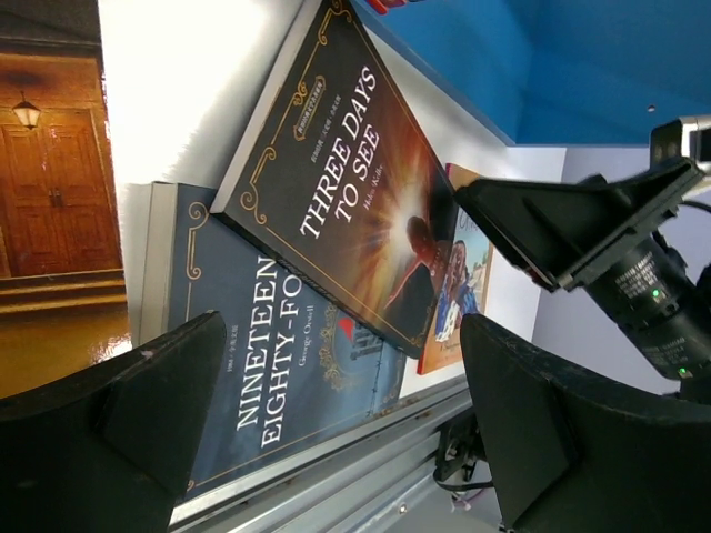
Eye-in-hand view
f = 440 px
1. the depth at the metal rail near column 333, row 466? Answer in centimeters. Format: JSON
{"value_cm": 33}
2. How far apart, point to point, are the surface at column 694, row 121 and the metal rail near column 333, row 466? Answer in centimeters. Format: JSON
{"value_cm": 35}
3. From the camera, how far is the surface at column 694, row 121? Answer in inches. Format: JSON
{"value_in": 11}
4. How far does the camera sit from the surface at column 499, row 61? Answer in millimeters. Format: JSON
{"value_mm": 408}
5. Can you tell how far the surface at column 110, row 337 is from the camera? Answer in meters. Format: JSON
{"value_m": 0.15}
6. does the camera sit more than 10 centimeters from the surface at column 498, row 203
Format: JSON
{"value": true}
